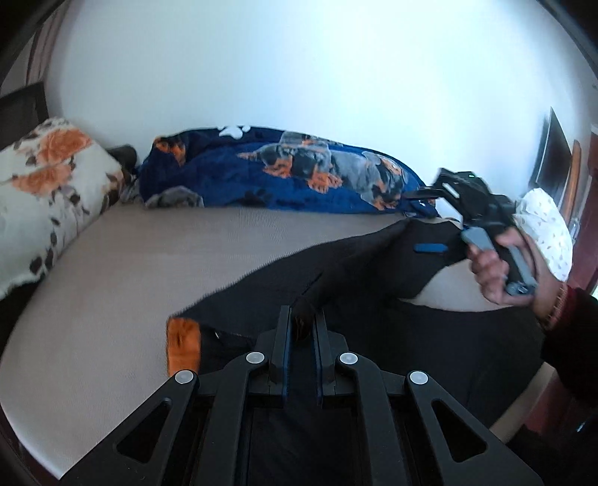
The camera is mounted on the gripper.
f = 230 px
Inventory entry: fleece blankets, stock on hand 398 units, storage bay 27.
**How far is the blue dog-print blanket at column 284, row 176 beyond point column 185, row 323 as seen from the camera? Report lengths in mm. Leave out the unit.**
265

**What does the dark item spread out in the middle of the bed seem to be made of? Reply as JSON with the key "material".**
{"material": "fabric"}

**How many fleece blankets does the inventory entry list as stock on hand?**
The entry lists 398 units of fleece blankets on hand.

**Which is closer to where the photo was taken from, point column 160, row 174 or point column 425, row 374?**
point column 425, row 374

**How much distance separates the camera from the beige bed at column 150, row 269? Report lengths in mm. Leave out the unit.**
282

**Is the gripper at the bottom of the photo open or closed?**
Nearly closed

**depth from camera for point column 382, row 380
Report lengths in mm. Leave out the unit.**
65

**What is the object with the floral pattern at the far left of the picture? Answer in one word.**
Pillow

